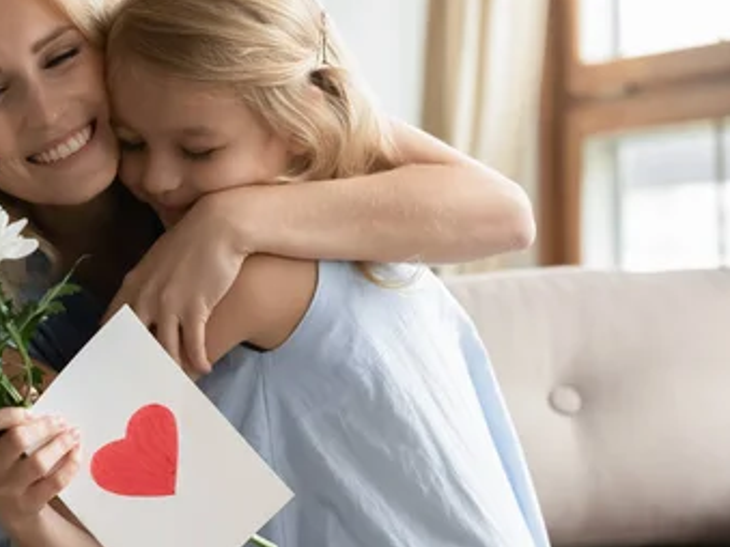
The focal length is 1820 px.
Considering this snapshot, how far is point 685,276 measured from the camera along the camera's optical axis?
237 centimetres

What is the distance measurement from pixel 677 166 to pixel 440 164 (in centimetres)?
193

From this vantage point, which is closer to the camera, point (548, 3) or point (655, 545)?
point (655, 545)

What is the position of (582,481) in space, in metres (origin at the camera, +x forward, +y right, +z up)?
(2.23, 0.26, -0.25)

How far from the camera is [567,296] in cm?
231

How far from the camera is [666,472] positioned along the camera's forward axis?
226 centimetres

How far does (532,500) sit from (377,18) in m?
2.34

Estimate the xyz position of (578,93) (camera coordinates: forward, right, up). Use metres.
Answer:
(3.69, 0.43, 0.36)

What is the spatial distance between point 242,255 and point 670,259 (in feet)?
7.25

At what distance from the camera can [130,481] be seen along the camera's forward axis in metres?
1.24

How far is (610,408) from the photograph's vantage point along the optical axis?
227 cm

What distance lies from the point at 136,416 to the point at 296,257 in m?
0.22

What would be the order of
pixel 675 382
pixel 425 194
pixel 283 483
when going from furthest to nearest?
pixel 675 382
pixel 425 194
pixel 283 483

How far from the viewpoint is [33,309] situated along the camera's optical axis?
47.9 inches

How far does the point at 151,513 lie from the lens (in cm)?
125

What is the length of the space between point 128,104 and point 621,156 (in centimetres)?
229

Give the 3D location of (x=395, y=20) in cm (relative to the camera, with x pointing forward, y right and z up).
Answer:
(382, 6, 53)

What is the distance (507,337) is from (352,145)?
83cm

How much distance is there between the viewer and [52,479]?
1.21 metres

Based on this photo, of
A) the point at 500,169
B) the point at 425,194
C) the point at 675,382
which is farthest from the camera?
the point at 500,169

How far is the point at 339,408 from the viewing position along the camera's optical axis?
138 centimetres

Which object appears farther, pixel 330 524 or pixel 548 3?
pixel 548 3

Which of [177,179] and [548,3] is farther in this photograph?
[548,3]
